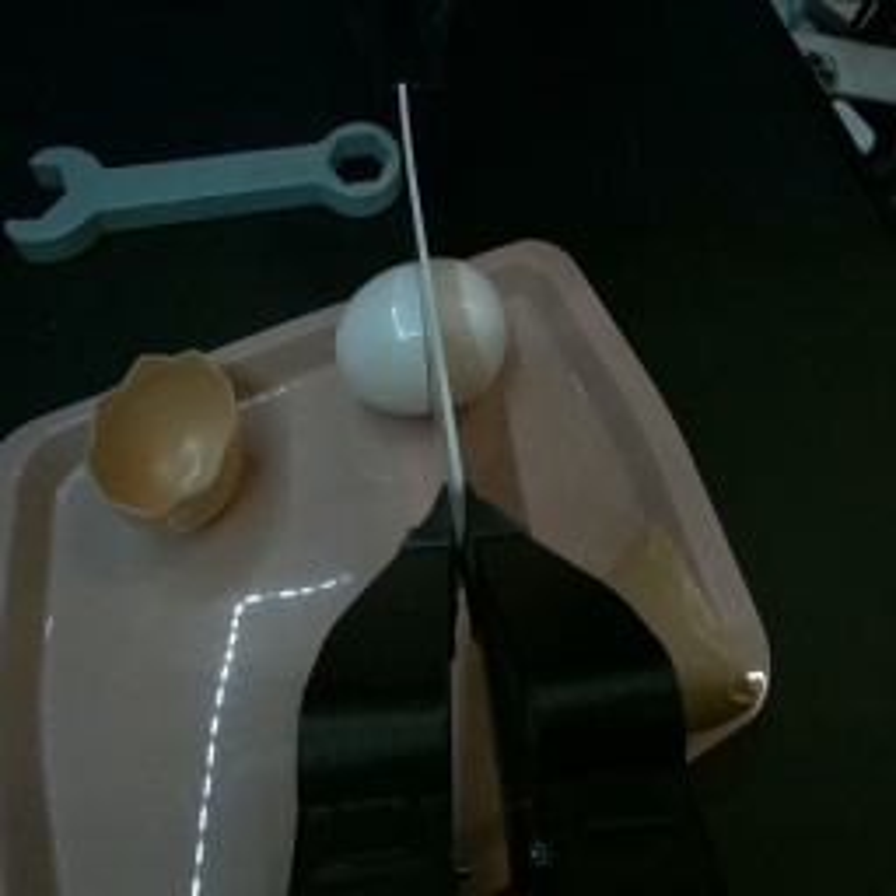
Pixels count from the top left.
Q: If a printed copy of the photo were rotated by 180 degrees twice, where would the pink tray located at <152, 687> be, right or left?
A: Left
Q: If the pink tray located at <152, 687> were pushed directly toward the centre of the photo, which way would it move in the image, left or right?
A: Right
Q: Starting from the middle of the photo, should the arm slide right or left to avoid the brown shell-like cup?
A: Right
